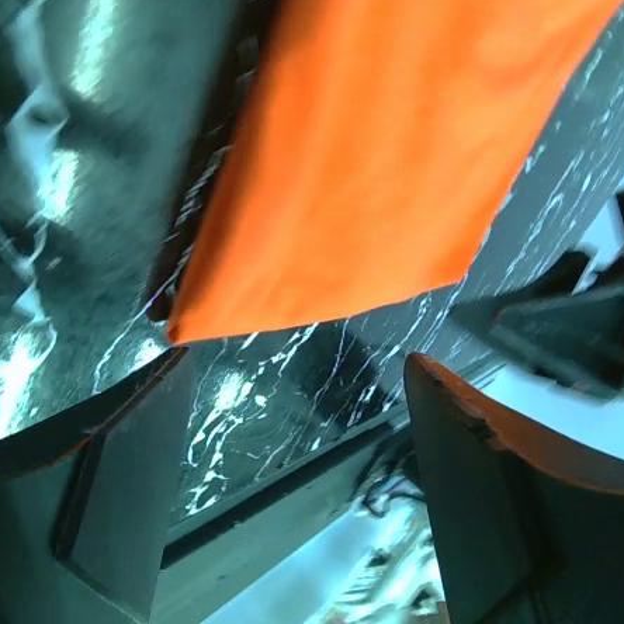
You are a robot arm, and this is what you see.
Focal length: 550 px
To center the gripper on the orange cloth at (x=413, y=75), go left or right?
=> Right
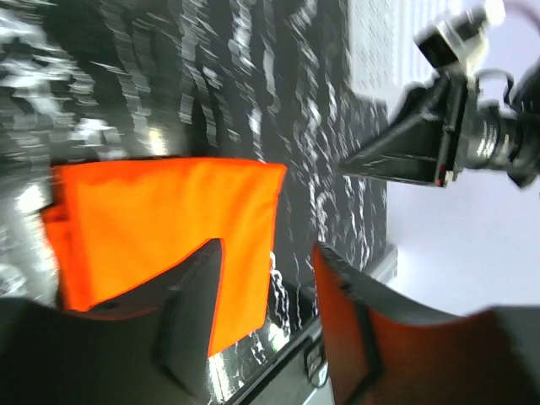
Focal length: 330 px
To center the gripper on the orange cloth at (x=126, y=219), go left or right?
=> Left
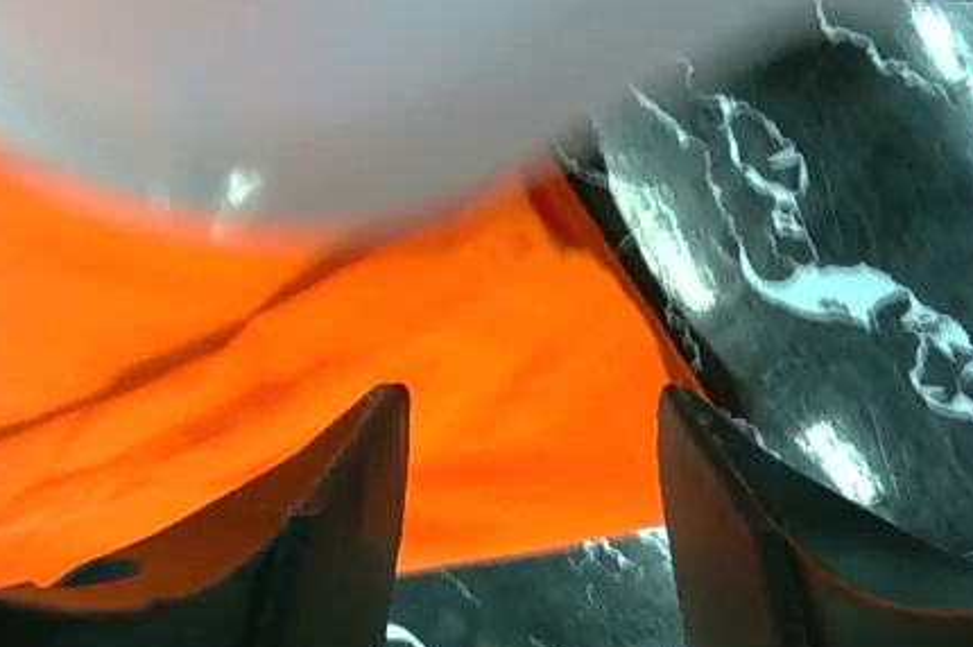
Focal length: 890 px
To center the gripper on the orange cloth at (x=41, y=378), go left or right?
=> Left
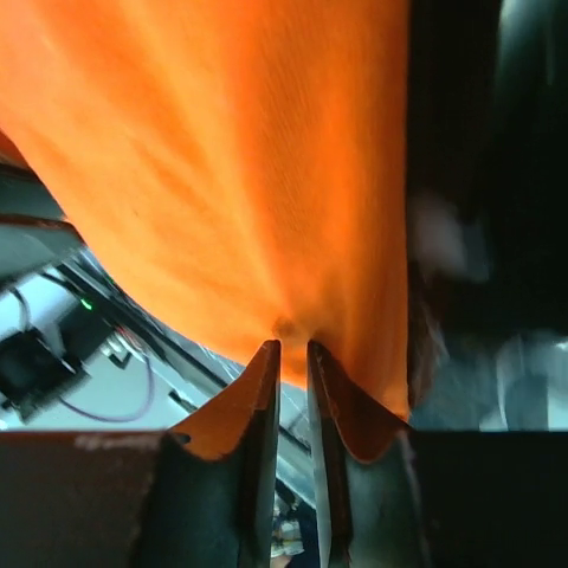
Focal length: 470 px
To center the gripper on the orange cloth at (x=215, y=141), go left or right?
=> Left
